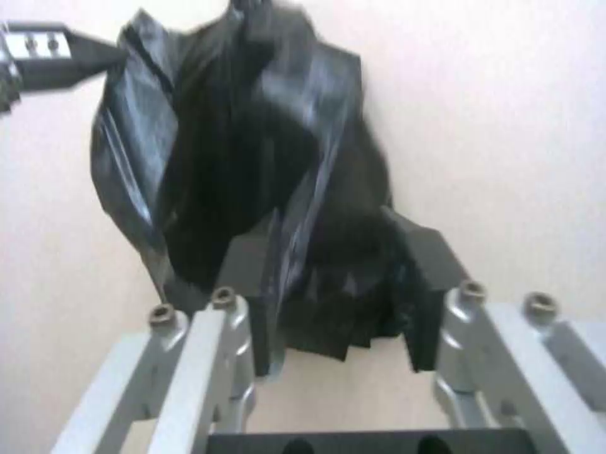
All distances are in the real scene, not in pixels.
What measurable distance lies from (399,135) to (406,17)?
106 millimetres

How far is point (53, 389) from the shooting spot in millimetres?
628

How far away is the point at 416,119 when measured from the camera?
38.0 cm

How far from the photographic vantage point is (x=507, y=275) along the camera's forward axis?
1.208ft

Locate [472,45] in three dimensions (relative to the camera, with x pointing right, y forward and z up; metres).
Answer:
(0.195, 0.355, 0.159)

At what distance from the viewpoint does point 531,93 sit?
0.34 meters

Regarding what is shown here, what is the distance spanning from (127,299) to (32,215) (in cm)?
25.5

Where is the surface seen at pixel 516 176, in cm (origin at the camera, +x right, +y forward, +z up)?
(24.6, 35.5, 4.4)

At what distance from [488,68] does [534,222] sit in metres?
0.14

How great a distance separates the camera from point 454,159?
1.222 ft

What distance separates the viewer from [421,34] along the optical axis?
369mm

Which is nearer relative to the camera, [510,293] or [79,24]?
[510,293]

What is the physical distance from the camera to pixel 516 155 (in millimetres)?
353

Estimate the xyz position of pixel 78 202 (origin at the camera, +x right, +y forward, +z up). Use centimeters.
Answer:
(-42.3, 56.7, 3.6)

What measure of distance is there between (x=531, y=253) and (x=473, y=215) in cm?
7.2

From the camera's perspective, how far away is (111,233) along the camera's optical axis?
0.55 m

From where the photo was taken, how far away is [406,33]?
0.37 meters

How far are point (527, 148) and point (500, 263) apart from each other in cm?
10.4

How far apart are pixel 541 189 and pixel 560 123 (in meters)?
0.06

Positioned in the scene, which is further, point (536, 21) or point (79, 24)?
point (79, 24)

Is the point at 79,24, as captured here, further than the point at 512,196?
Yes
